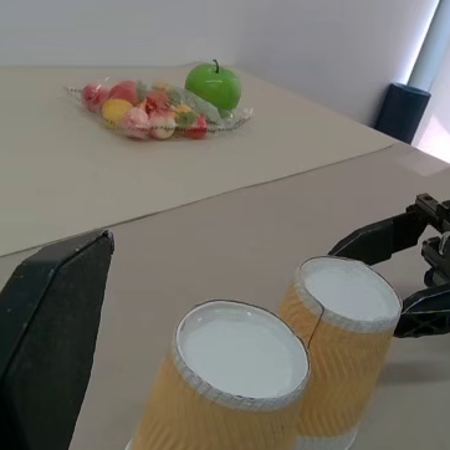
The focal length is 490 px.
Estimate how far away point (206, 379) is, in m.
0.17
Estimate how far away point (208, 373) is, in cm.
17.0
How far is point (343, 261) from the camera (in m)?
0.25
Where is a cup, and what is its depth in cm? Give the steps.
Location: (211, 445)
Opposite edges: (150, 395), (295, 435)
Size in pixels = √((295 − 150)² + (435 − 395)²) = 150 px
Real size ≈ 5.7 cm
Depth = focal length × real size / size in pixels = 490 × 5.7 / 150 = 18.6 cm
